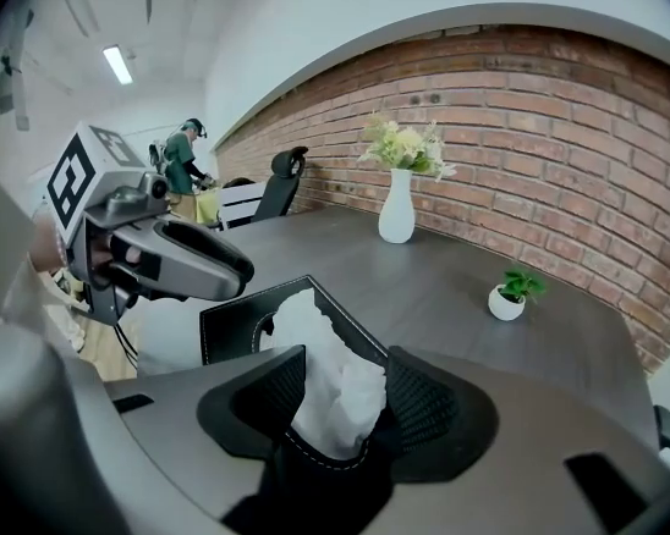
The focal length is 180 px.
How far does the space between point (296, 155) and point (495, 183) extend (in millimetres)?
810

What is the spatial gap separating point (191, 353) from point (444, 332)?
376 millimetres

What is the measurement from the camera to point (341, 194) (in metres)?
0.881

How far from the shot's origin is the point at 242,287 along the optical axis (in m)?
0.147

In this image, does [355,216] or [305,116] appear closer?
[355,216]

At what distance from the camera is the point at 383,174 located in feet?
2.171

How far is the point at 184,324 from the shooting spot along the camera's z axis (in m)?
0.265

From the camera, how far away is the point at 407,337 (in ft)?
0.821

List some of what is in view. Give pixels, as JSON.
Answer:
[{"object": "brick wall", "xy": [594, 121]}, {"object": "person", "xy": [186, 158]}, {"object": "tissue", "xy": [336, 384]}]

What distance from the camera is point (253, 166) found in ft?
5.424

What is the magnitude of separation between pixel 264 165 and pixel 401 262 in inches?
61.39

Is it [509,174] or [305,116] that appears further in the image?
[305,116]

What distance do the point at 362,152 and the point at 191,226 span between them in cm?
73.4

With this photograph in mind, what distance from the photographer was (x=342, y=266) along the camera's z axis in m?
0.415

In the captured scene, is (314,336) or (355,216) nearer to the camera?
(314,336)

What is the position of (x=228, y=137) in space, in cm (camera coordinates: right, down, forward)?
(-154.8, -182.0, 209.6)

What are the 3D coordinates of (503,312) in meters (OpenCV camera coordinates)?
(0.273, 0.077, 0.235)

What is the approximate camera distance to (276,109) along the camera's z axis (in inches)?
40.33
